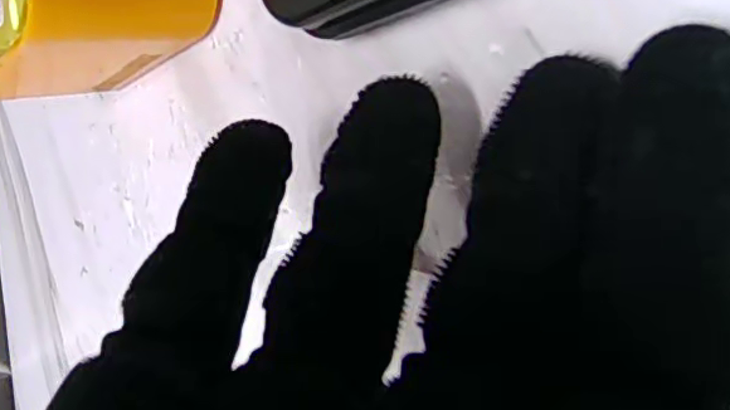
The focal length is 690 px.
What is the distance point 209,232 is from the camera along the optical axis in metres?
0.121

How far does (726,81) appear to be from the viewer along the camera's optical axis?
0.093 metres

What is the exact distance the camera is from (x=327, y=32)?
6.42 inches

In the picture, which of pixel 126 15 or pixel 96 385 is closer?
pixel 96 385

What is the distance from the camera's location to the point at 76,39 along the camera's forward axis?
179 mm

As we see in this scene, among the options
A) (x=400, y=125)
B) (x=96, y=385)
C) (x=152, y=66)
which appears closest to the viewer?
(x=96, y=385)

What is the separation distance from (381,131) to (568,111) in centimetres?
3.1

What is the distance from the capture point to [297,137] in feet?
0.599

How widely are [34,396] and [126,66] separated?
12.25 inches

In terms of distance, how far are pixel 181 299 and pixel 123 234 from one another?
18.6 centimetres

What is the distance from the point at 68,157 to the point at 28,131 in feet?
0.256

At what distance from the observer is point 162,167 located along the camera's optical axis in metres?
0.248

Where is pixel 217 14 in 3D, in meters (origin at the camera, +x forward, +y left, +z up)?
(0.204, 0.045, 0.059)

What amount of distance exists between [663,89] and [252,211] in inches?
2.66

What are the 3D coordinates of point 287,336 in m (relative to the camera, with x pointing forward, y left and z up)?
(0.109, 0.013, -0.020)

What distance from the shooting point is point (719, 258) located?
3.39 inches

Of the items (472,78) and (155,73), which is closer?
(472,78)

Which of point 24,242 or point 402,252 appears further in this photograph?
point 24,242

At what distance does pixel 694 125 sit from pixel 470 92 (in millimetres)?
55

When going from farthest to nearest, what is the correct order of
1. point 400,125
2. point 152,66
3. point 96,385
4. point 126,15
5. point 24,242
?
point 24,242
point 152,66
point 126,15
point 400,125
point 96,385

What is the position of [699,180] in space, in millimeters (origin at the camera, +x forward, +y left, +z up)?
(89, -37, 3)

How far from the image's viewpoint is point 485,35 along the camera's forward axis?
0.446 feet

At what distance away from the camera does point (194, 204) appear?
0.412 ft
